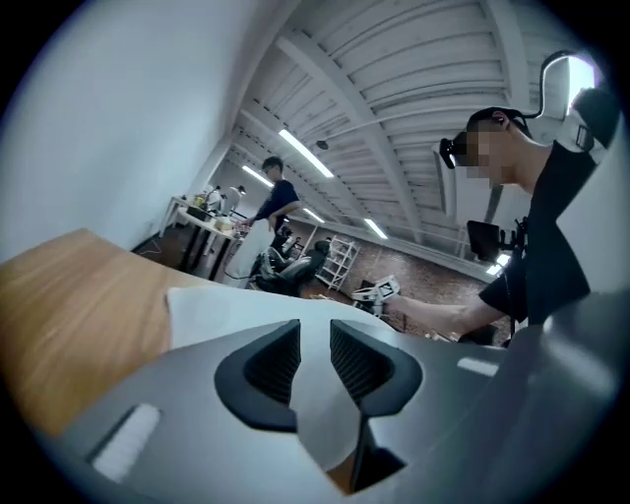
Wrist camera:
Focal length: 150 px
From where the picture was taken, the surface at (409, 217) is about 2988 millimeters away.
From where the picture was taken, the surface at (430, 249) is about 3722 millimeters away.
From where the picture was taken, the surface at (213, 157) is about 2860 millimeters away.
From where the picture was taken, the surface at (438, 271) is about 3639 millimeters away.
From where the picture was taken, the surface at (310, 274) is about 1661 millimeters away.
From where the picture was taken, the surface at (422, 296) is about 3707 millimeters away.
